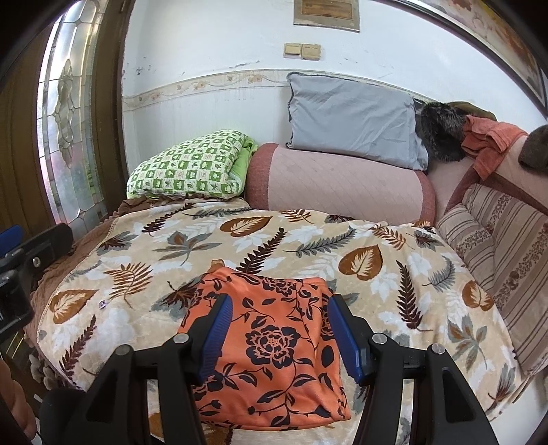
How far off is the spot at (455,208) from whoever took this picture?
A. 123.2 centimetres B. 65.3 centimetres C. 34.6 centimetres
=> B
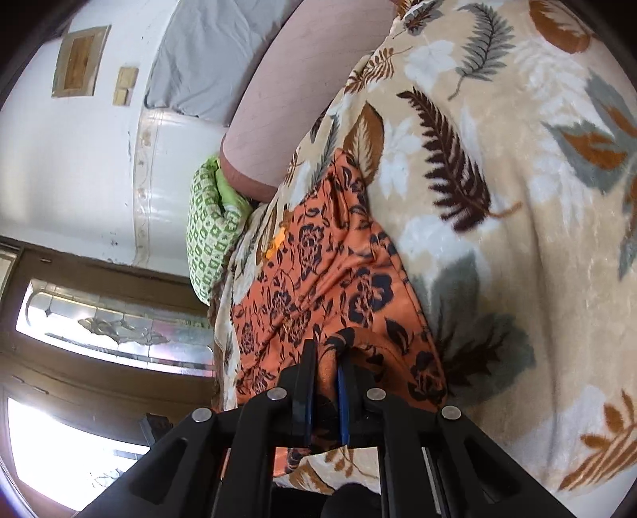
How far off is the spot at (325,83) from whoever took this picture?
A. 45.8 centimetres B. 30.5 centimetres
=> A
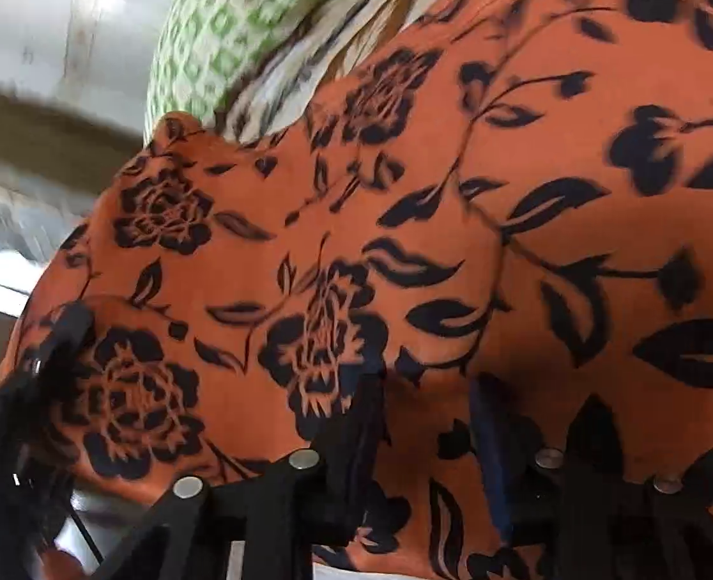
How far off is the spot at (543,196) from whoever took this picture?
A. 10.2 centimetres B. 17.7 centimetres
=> A
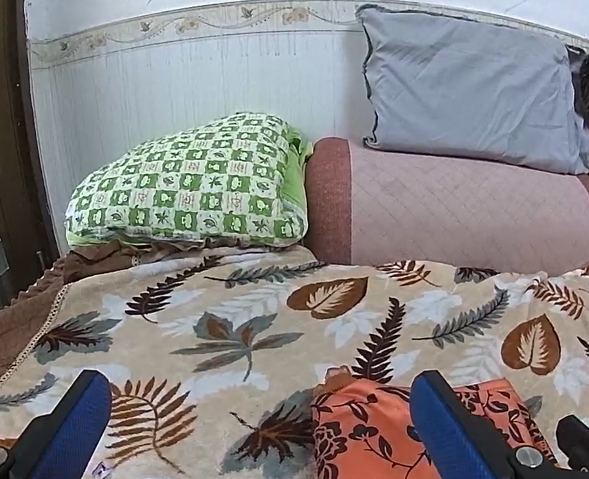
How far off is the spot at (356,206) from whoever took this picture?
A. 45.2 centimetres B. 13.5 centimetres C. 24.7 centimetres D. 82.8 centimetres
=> D
